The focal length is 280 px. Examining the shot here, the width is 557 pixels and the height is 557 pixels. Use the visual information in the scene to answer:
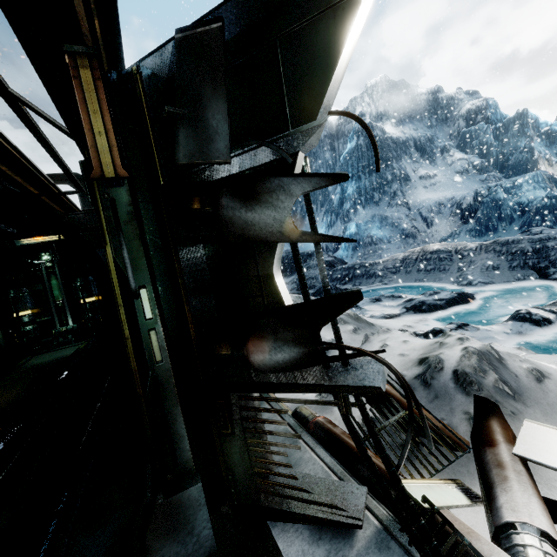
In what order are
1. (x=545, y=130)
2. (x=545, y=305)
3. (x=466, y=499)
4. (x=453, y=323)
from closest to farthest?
(x=466, y=499) < (x=453, y=323) < (x=545, y=305) < (x=545, y=130)

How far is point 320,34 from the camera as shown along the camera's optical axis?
1.25 meters

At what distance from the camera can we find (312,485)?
174 centimetres

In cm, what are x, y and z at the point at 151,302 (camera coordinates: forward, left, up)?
(148, 67, -13)

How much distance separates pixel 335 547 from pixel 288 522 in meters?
0.29

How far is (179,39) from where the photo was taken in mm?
1356

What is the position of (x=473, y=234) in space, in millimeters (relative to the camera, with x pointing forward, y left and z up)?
(23422, -16432, 3696)

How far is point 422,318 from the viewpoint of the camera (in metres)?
8.12

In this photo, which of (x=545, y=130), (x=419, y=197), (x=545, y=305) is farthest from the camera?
(x=545, y=130)

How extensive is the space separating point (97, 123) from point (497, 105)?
53256mm

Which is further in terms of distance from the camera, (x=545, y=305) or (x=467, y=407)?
(x=545, y=305)

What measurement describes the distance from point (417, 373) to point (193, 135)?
3131 millimetres

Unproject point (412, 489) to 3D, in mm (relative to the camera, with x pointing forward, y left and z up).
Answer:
(1554, -745, -1177)

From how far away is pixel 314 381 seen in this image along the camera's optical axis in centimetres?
139

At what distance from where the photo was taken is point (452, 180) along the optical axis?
111ft

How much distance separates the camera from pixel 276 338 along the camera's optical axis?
1438mm

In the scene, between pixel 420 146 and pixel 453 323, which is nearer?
pixel 453 323

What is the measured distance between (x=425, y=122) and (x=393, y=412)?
5397 centimetres

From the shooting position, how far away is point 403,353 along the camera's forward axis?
3.59m

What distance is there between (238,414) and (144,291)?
0.91m

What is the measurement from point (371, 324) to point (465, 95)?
53671 millimetres

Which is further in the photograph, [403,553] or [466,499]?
[466,499]

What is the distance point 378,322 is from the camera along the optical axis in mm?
7926
